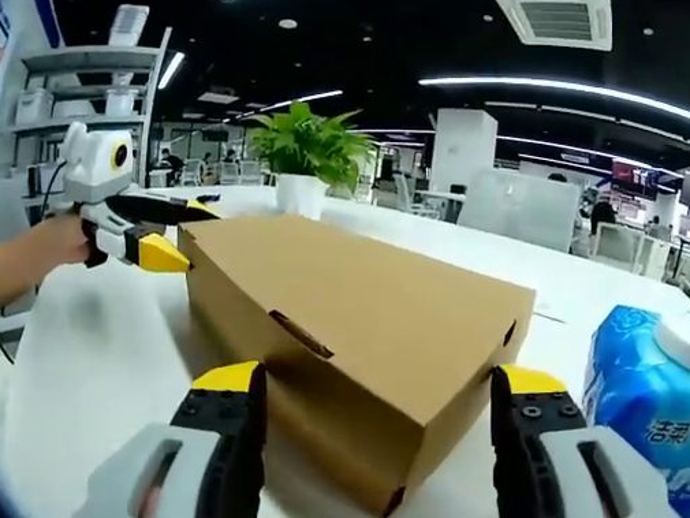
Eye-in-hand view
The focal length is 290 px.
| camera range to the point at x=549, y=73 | 88.0 inches |
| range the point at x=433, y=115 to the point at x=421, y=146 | 28.5 inches |
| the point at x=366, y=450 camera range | 3.5 inches |
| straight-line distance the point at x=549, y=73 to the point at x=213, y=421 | 156.4 inches |
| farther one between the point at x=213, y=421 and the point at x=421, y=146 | The point at x=421, y=146 |
